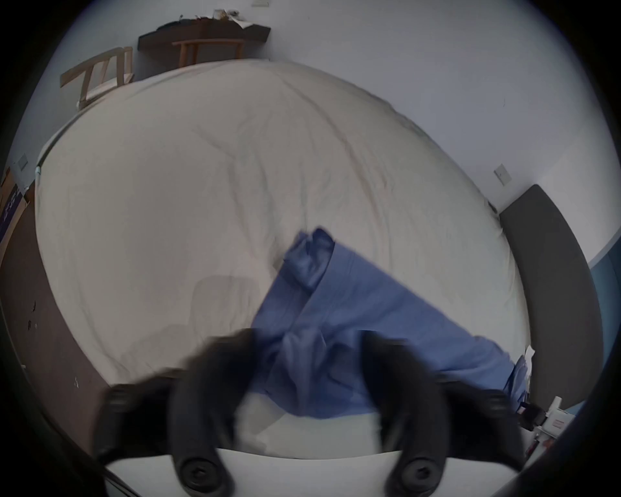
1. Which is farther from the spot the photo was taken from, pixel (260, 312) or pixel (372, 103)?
pixel (372, 103)
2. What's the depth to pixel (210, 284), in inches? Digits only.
5.1
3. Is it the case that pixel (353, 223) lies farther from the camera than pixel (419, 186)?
No.
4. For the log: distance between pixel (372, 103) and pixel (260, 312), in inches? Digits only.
41.0
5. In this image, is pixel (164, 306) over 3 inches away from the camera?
Yes.
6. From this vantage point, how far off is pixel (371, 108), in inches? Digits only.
24.6
